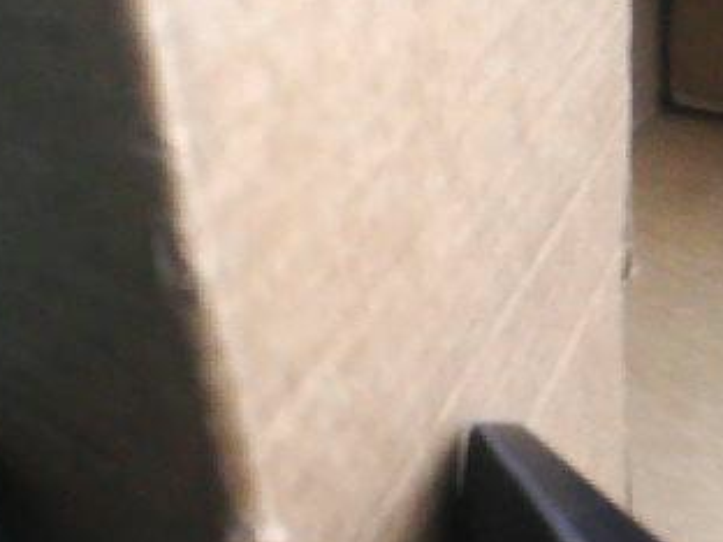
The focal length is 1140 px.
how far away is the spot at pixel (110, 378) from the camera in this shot 8.9 cm.
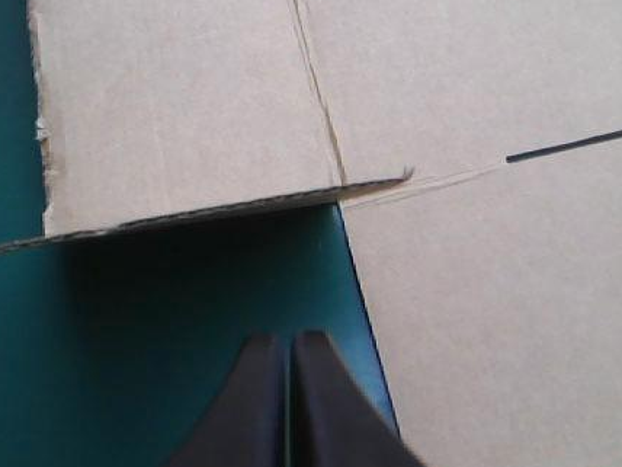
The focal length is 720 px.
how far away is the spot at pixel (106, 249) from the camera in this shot 23.5 cm.
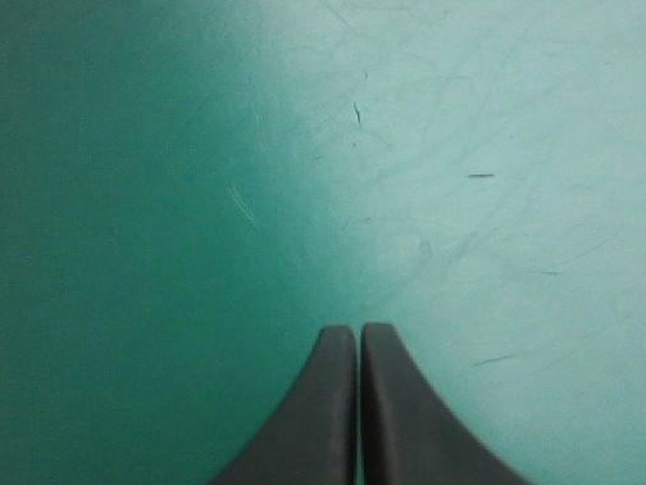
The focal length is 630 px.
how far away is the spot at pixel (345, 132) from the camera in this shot 22.3 cm.
